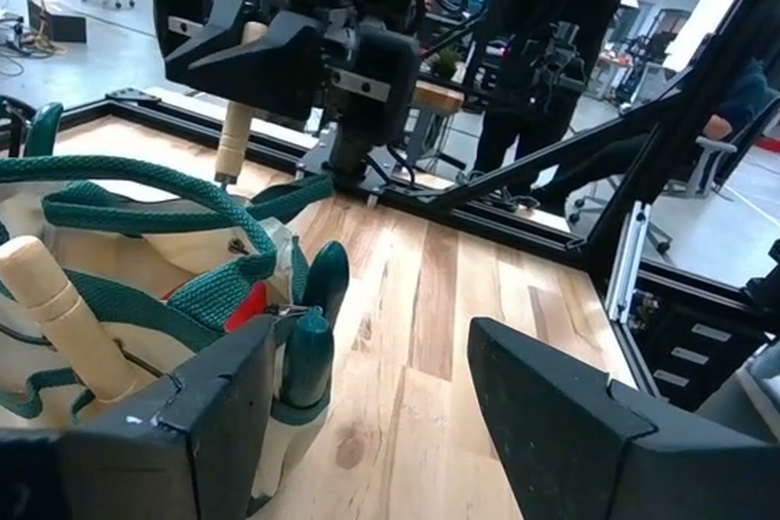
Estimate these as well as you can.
The gripper's remaining advance to be level with the bag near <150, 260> is 5 cm.
Relative to the gripper, the bag is on the left.
In the pointing direction, the distance still to close between the jaws and the pale wooden handle near <29, 272> is 2 cm.
The side of the gripper that the pale wooden handle near <29, 272> is on is the left.
